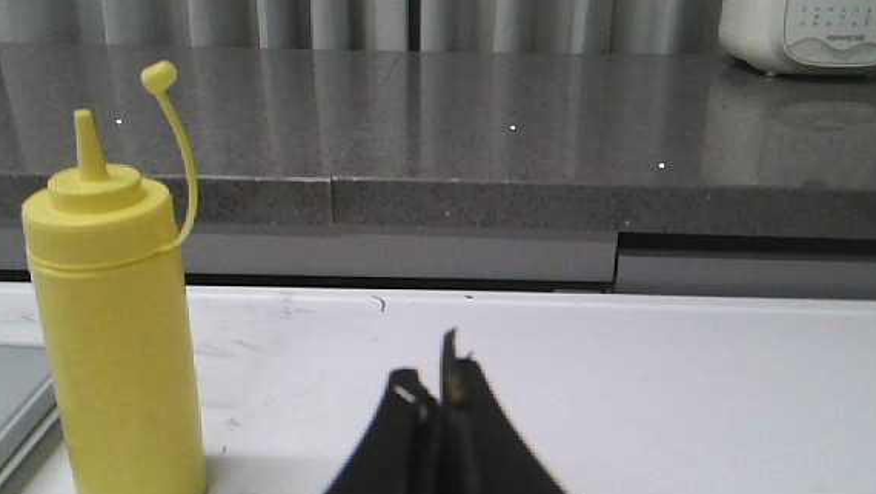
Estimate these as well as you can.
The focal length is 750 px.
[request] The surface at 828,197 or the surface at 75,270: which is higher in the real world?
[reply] The surface at 75,270 is higher.
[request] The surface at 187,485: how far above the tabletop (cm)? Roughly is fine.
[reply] Its height is 2 centimeters.
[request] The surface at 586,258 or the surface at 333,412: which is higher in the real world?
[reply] The surface at 586,258 is higher.
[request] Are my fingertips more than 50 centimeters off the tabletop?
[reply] no
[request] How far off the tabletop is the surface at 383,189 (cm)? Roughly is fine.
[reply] Its height is 9 centimeters.
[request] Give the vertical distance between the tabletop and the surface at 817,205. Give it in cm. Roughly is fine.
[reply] It's 8 centimeters up.
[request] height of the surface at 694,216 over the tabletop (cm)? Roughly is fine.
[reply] It's 7 centimeters up.
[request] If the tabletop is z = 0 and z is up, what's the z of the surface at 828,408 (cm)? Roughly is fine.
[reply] Its height is 0 centimeters.
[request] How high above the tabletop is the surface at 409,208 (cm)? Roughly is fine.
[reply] Its height is 7 centimeters.
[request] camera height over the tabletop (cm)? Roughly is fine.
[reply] It's 28 centimeters up.
